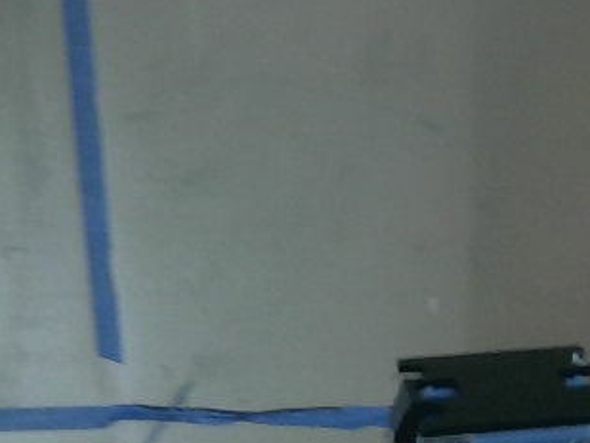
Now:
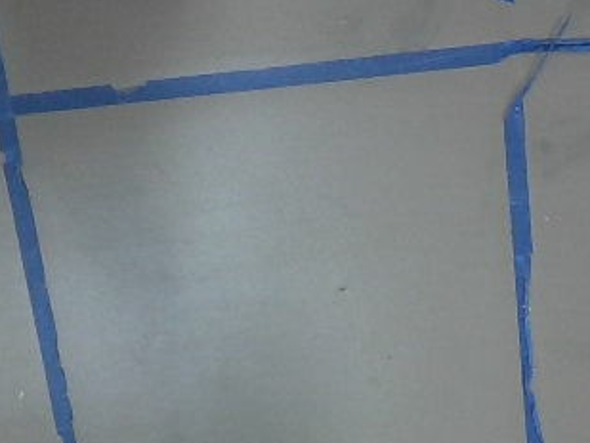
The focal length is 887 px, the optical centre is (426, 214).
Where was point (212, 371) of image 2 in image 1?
out of view
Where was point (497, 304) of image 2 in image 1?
out of view
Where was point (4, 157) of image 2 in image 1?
out of view
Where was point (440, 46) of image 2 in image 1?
[35, 405]
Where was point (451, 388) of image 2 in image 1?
out of view
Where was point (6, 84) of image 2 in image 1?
out of view
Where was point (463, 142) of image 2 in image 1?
out of view
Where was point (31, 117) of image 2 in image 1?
out of view
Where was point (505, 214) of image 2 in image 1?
out of view
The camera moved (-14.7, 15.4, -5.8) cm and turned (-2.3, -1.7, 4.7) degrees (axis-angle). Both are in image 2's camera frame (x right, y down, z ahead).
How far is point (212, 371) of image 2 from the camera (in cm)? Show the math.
Match in image 1: out of view, so can't triangulate
Depth by eye ≈ 45.4 cm
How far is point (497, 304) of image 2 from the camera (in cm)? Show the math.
Match in image 1: out of view, so can't triangulate
Depth by eye ≈ 44.9 cm
